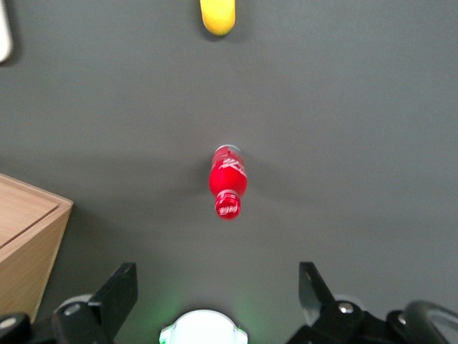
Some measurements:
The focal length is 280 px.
- How far in front of the end effector tip, along its axis, is the yellow lemon @ 218,12?
A. 22.8cm
B. 13.1cm
- A
- The small red coke bottle @ 227,182: does the gripper go up or down in its camera picture to point straight at it?
A. down
B. up
- B
- The yellow lemon @ 218,12: how far above or below the gripper axis, as the wrist camera sees it?
A. up by 23.1cm
B. down by 23.1cm
- A
- How far forward is the small red coke bottle @ 227,182, measured from the fingertips along where the gripper points?
A. 17.6cm
B. 3.4cm
C. 10.2cm
D. 5.9cm
- A
- How far laterally do the gripper fingers have to travel to be aligned with the small red coke bottle @ 227,182 in centimeters?
- Right by 0.4cm.
